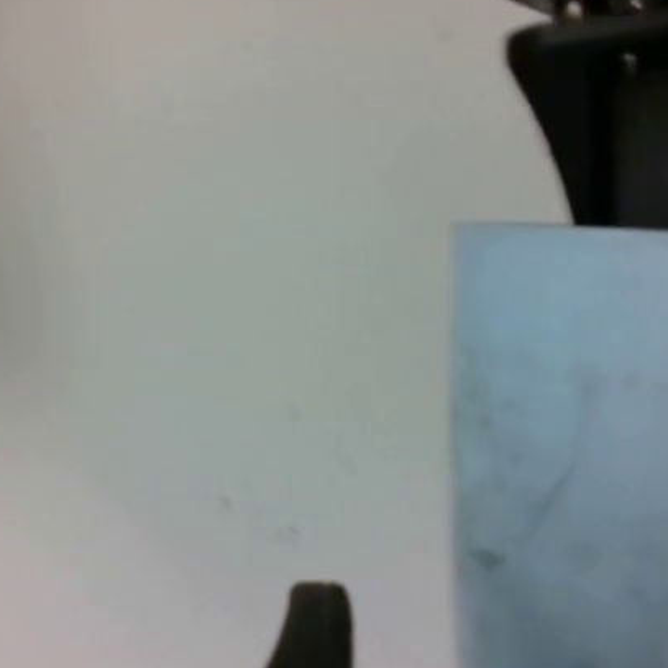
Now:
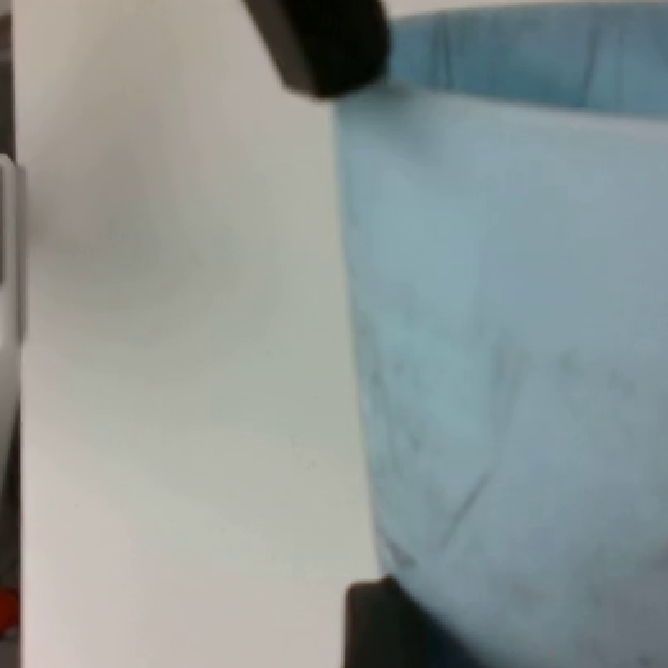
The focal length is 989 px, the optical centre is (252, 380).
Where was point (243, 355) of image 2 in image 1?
[27, 429]
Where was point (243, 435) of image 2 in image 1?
[18, 505]
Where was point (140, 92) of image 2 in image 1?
out of view
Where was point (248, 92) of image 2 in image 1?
[58, 188]
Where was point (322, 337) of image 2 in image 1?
[105, 423]
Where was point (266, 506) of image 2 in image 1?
[33, 574]
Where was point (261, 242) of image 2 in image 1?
[56, 327]
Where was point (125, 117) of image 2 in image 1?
out of view
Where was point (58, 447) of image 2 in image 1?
out of view
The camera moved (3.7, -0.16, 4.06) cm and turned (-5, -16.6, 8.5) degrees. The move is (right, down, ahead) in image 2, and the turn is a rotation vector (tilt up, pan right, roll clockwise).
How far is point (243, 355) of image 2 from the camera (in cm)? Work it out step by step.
Match in image 1: (27, 429)
Lens distortion: small
Without the rotation = (27, 429) rotated by (5, 16.6, -8.5) degrees = (320, 353)
Disparity in x = 320 - 243 = 77 px
Pixels from centre = 320 - 252 = 68 px
Depth = (focal length * move right - pixels from centre * move ahead) / disparity = (989 * 3.7 - 68 * 4.06) / 77 = (3659.3 - 276.08) / 77 = 3383.22 / 77 = 43.9 cm
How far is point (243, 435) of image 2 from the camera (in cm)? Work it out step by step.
Match in image 1: (18, 505)
Lens distortion: small
Without the rotation = (18, 505) rotated by (5, 16.6, -8.5) degrees = (323, 427)
Disparity in x = 323 - 243 = 80 px
Pixels from centre = 323 - 252 = 71 px
Depth = (focal length * move right - pixels from centre * move ahead) / disparity = (989 * 3.7 - 71 * 4.06) / 80 = (3659.3 - 288.26) / 80 = 3371.04 / 80 = 42.1 cm
